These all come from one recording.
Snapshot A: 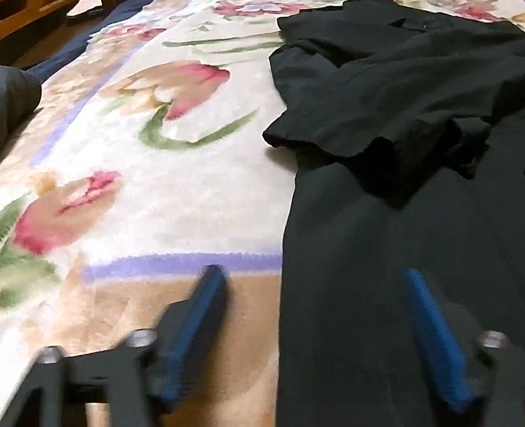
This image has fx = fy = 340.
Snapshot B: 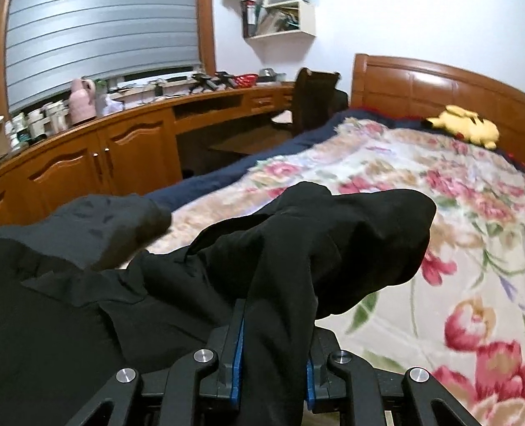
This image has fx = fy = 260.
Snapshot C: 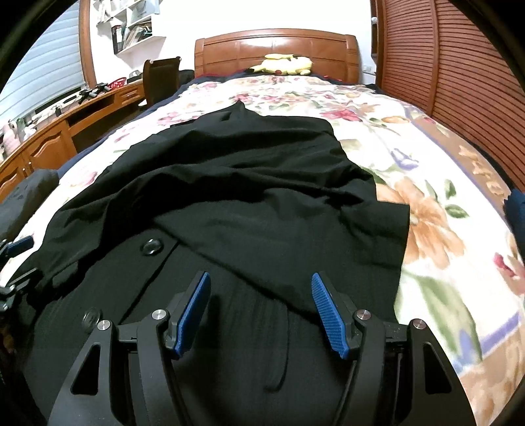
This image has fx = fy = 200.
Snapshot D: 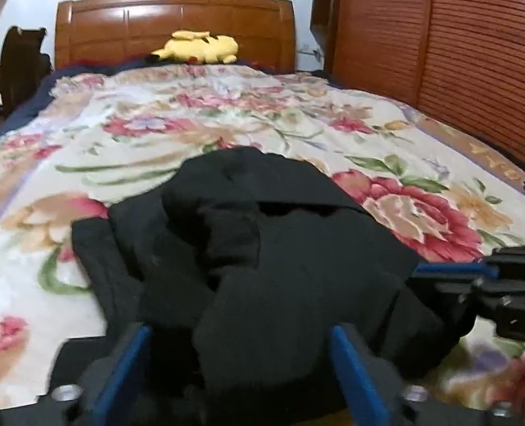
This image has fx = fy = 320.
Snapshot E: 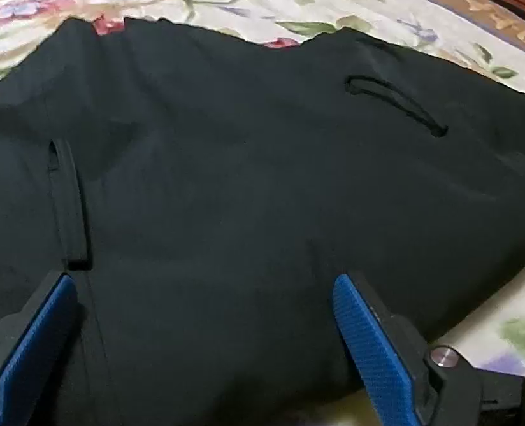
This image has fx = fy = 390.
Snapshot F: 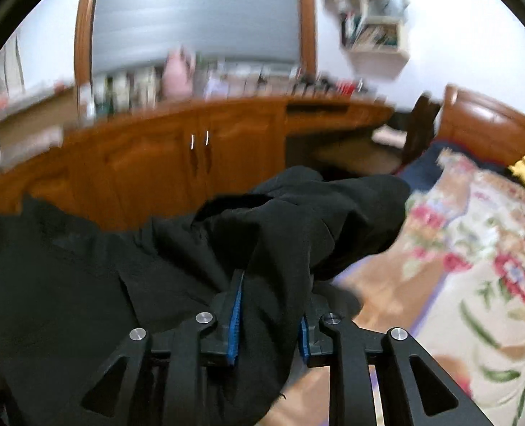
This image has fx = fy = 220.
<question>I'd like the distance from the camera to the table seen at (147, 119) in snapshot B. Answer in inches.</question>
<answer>42.5 inches</answer>
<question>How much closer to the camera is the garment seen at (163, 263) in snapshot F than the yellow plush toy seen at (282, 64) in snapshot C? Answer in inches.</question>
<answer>41.7 inches</answer>
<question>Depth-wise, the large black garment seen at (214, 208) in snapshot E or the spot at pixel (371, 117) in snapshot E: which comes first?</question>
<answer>the large black garment seen at (214, 208) in snapshot E</answer>
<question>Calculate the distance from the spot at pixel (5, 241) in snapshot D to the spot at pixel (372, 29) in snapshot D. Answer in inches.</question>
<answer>63.9 inches</answer>
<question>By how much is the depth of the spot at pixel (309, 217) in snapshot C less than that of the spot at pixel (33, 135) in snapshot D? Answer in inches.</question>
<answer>18.3 inches</answer>
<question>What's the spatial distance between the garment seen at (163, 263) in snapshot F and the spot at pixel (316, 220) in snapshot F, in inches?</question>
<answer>5.2 inches</answer>
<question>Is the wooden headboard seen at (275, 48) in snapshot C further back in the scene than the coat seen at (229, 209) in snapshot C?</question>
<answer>yes</answer>
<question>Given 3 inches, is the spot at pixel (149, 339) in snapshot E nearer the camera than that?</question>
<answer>no</answer>
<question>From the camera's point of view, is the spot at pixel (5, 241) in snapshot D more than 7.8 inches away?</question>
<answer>yes</answer>
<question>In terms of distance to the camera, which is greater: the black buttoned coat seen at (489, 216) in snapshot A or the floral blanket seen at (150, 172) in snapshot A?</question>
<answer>the floral blanket</answer>
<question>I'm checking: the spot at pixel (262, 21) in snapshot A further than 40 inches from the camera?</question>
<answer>no</answer>
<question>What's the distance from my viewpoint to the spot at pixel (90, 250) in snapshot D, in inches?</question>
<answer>10.5 inches</answer>
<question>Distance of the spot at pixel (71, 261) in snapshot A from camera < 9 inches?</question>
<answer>yes</answer>
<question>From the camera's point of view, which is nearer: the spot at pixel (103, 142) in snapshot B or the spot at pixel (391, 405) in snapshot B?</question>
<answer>the spot at pixel (391, 405) in snapshot B</answer>
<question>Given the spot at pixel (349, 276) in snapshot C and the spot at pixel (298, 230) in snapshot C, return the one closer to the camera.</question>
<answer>the spot at pixel (349, 276) in snapshot C</answer>
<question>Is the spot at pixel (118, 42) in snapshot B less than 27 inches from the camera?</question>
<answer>no</answer>
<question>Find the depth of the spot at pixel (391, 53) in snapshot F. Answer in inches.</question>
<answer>44.4 inches</answer>
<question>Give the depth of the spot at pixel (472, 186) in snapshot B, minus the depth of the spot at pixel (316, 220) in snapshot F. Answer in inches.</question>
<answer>18.0 inches</answer>
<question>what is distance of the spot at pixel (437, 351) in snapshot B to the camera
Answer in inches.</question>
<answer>7.1 inches</answer>
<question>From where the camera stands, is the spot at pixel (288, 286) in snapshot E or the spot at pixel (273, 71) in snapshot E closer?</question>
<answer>the spot at pixel (288, 286) in snapshot E</answer>
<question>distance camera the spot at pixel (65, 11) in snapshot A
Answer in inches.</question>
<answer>48.9 inches</answer>
